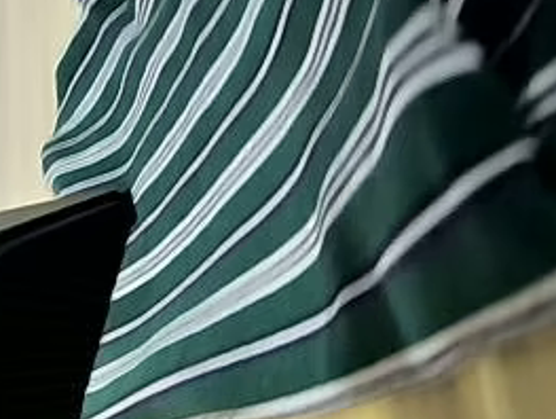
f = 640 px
which one closer to camera, the spot at (x=303, y=320) or the spot at (x=451, y=377)? The spot at (x=451, y=377).
farther from camera: the spot at (x=322, y=360) or the spot at (x=544, y=405)? The spot at (x=322, y=360).
Using depth, how far is the spot at (x=453, y=394) from the spot at (x=347, y=252)? Roughly 0.039 m.
the depth at the spot at (x=453, y=394)? Roughly 0.134 m.
